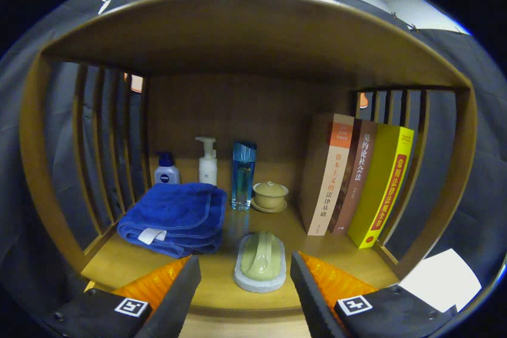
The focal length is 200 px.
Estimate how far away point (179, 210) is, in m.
0.33
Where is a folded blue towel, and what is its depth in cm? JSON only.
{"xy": [175, 218], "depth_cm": 31.4}
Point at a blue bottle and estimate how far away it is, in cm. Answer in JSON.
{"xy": [243, 175], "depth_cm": 44.7}
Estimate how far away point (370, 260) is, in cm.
29.1
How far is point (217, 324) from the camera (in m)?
0.18
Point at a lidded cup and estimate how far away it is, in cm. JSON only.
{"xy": [270, 195], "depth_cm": 43.5}
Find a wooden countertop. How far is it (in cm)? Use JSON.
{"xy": [214, 275], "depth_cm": 26.8}
